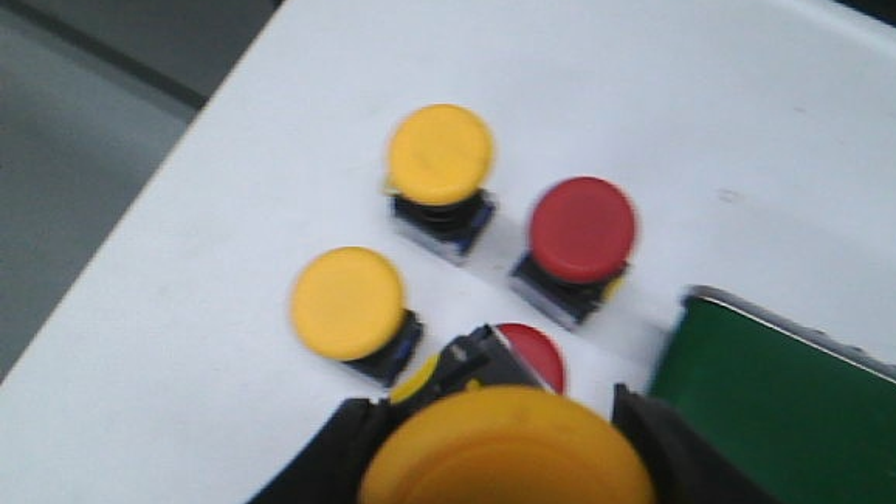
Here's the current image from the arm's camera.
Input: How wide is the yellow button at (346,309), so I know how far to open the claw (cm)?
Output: 3.6
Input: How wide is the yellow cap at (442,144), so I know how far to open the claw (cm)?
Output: 3.6
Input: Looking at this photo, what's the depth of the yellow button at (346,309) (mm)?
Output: 247
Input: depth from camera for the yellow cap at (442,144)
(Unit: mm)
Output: 265
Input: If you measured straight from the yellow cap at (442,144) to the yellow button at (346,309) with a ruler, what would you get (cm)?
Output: 6.7
